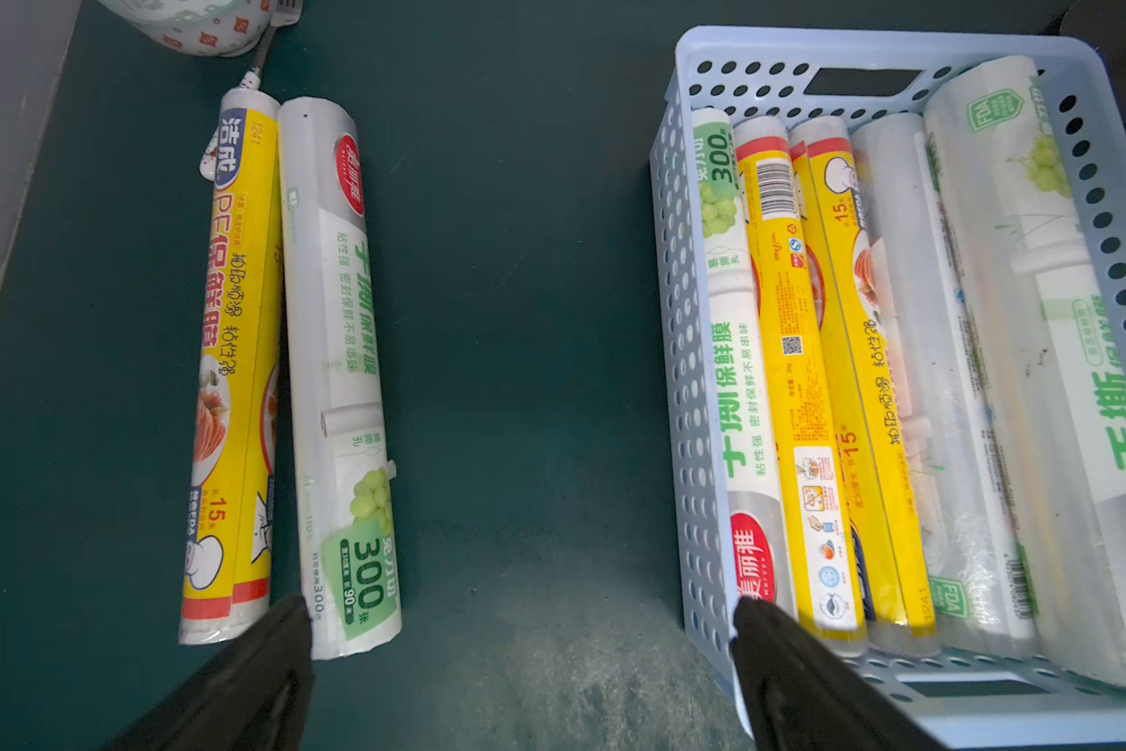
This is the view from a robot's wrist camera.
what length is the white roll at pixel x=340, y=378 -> roughly 0.297 m
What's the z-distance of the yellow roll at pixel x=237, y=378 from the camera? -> roughly 0.243 m
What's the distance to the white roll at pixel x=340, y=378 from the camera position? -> roughly 0.236 m
